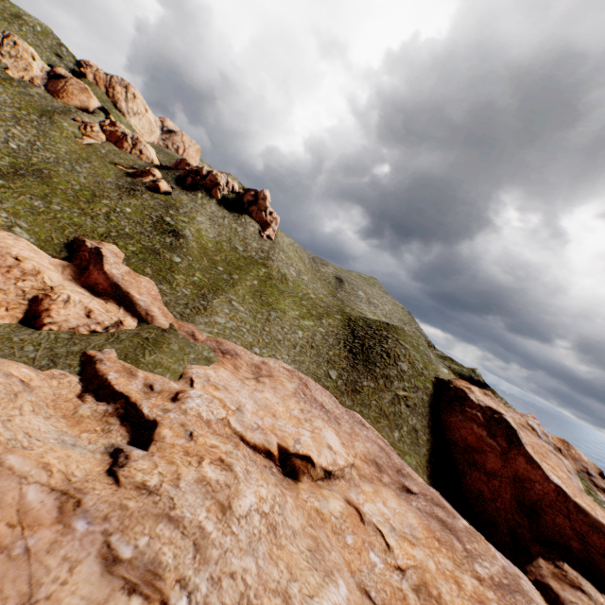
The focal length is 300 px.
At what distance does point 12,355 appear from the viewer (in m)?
21.8

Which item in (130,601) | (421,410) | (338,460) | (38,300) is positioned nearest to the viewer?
(130,601)

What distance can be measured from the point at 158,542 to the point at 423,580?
15400 mm

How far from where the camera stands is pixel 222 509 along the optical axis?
44.3ft

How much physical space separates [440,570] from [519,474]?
1893cm

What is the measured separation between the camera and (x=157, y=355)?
26.3 meters

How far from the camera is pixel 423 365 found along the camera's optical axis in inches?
1726

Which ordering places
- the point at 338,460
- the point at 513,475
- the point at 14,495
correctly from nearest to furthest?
the point at 14,495
the point at 338,460
the point at 513,475

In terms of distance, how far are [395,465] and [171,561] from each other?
20669 mm

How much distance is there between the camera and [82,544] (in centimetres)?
1077

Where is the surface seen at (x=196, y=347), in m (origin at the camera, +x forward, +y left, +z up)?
(29.72, 10.45, -4.41)

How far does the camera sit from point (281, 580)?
13.1 metres

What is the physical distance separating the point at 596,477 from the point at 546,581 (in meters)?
24.0

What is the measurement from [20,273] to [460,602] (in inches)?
1537

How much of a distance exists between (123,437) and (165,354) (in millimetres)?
10646

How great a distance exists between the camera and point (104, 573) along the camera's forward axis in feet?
33.9

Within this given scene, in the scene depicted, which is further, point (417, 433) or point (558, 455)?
point (558, 455)

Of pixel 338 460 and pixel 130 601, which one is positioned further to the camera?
pixel 338 460

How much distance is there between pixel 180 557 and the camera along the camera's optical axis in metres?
11.4

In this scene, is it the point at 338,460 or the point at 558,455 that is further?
the point at 558,455

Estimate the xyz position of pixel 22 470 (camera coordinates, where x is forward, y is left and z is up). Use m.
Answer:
(11.93, 11.05, -6.62)

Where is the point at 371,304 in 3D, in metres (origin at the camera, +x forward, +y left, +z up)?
(74.69, -17.15, -0.58)

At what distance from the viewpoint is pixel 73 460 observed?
13.4 meters
